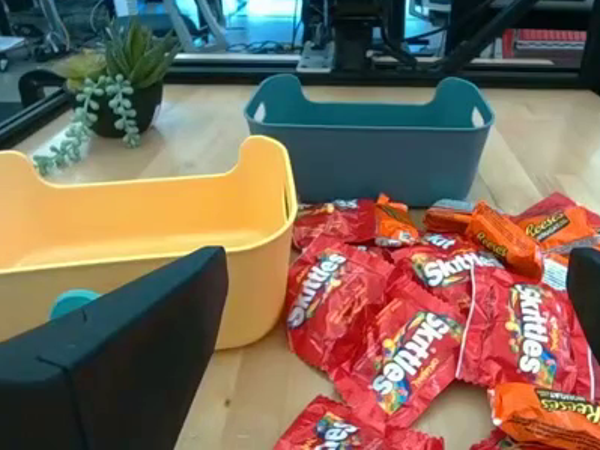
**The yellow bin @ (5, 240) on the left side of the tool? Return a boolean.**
true

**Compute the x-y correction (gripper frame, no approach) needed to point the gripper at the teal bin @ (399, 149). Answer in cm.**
1.7 cm right, 4.7 cm down

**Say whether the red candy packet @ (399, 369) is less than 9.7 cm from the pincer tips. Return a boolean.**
false

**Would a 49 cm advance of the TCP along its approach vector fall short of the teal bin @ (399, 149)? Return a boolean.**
false

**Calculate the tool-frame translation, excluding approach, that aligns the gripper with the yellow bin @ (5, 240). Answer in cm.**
24.9 cm left, 8.9 cm down

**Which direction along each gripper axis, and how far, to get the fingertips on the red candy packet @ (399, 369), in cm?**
0.9 cm right, 12.2 cm down, 11.0 cm forward

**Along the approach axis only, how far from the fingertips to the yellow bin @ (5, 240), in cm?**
about 19.3 cm

